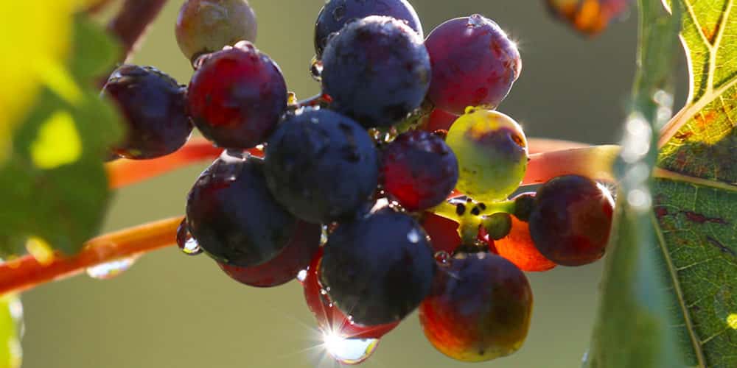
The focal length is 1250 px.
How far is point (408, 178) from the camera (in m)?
0.146
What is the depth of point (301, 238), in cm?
15.4
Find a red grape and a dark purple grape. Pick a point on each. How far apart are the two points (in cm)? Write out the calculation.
Red grape: at (237, 96), depth ≈ 14.5 cm
Dark purple grape: at (377, 268), depth ≈ 14.2 cm
Offset across the image ≈ 2.6 cm
Depth offset = 14.5 - 14.2 = 0.3 cm
Total distance = √(offset across the image² + depth offset²) = √(2.6² + 0.3²) = 2.6 cm
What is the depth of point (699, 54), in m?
0.184
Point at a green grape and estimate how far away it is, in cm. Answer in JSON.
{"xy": [488, 154], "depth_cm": 15.4}
